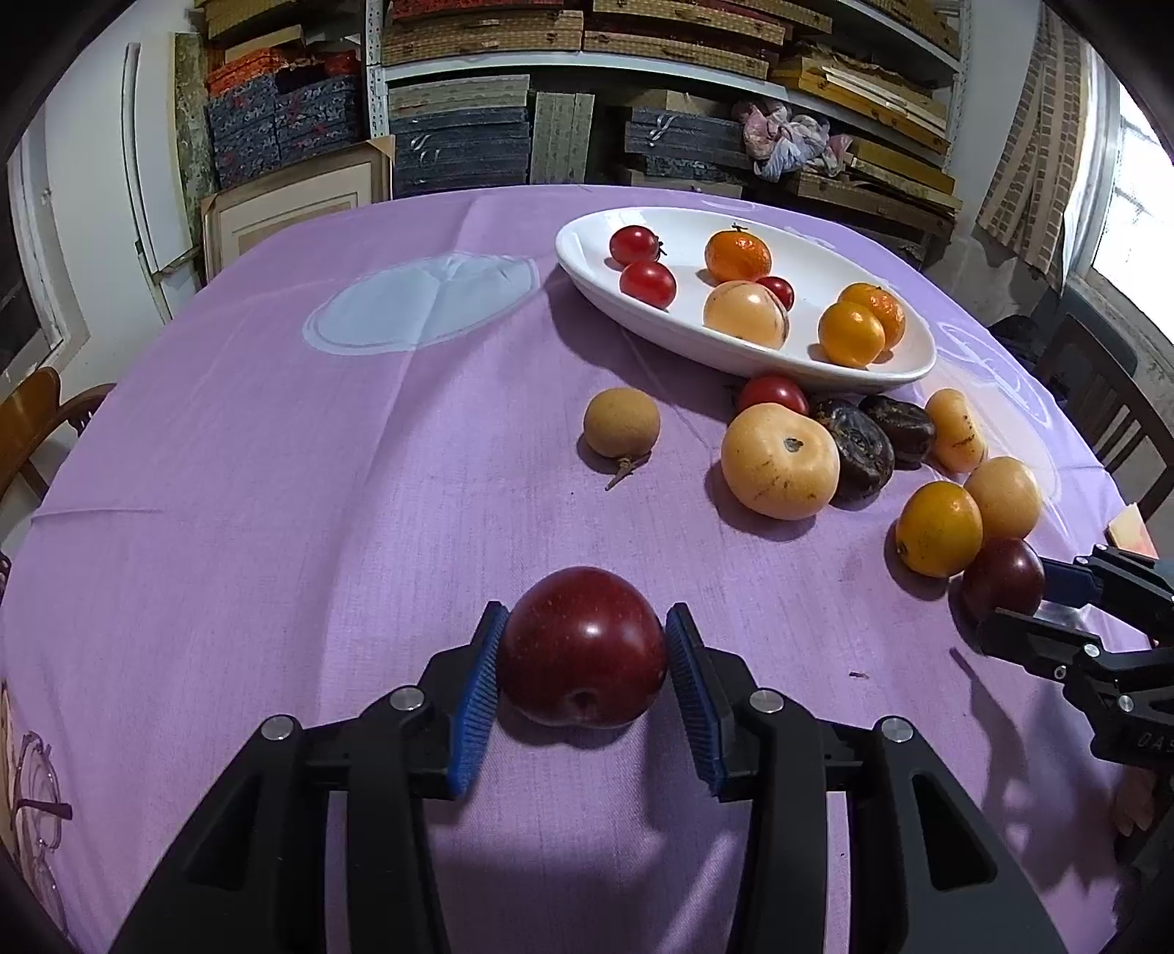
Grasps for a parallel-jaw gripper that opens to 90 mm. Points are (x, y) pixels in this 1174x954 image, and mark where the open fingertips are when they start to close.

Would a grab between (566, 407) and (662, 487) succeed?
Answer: Yes

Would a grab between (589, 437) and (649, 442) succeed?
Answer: No

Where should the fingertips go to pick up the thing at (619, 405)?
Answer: [[556, 431], [682, 448]]

